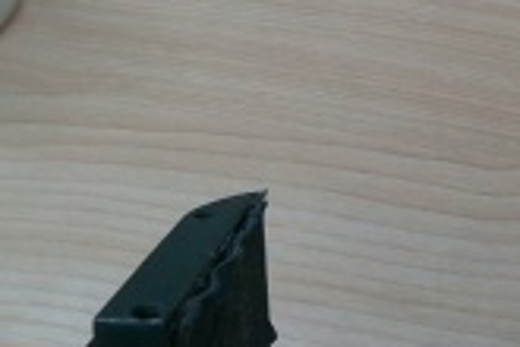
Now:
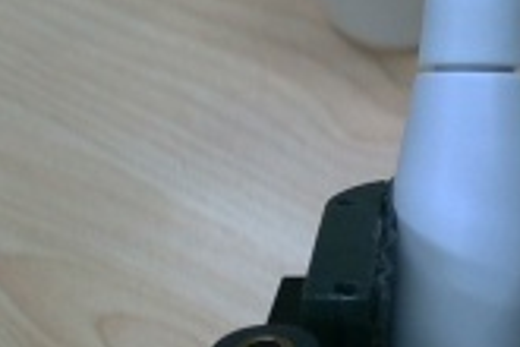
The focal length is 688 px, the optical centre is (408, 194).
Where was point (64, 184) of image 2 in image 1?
out of view
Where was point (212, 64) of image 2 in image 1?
out of view
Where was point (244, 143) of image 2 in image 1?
out of view
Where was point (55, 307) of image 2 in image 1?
out of view
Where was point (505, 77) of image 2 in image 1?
moved
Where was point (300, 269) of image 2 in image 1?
out of view
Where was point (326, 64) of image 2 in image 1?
out of view
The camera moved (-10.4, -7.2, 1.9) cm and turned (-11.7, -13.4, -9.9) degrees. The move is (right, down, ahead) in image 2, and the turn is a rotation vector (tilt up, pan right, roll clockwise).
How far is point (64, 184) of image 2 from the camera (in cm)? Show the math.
Match in image 1: out of view, so can't triangulate
Estimated depth ≈ 24.9 cm
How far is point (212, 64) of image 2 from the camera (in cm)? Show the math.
Match in image 1: out of view, so can't triangulate
Estimated depth ≈ 26.3 cm
